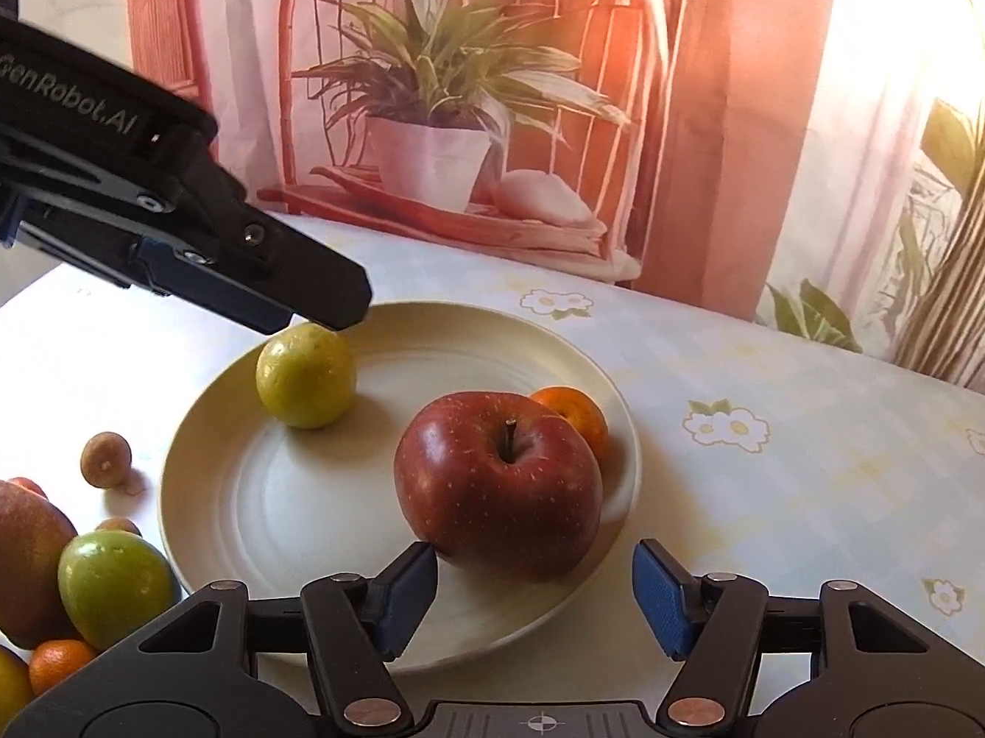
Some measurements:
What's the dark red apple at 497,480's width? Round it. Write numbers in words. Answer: seven centimetres
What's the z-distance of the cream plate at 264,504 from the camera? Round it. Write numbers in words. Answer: twenty-one centimetres
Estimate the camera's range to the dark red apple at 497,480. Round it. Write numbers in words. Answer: sixteen centimetres
